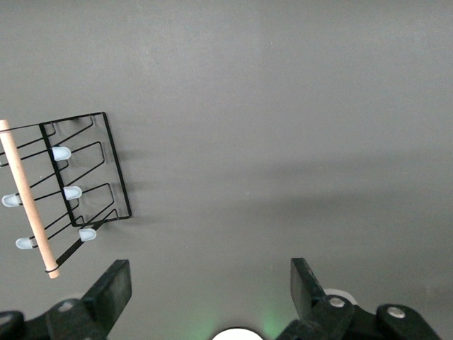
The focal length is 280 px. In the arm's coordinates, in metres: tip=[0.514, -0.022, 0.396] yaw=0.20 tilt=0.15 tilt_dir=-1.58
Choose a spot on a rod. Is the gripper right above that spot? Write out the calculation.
Rod: pixel (10, 149)
Spot straight below the gripper: (229, 156)
Gap right in the picture ≈ -0.301 m
Gap up in the picture ≈ 0.048 m
Picture right, in the arm's axes = (cos(yaw), sin(yaw)) = (cos(0.20), sin(0.20)) = (0.980, 0.199)
Picture up, in the arm's axes = (-sin(yaw), cos(yaw)) = (-0.199, 0.980)
Move = gap right · picture right + gap up · picture up = -0.301 · (0.980, 0.199) + 0.048 · (-0.199, 0.980) = (-0.305, -0.013) m
New position = tip + move = (0.514, -0.022) + (-0.305, -0.013) = (0.209, -0.035) m
Distance to move = √((-0.305)² + (-0.013)²) = 0.305 m
Lined up (within 0.02 m)? 0.305 ≥ 0.02, so no
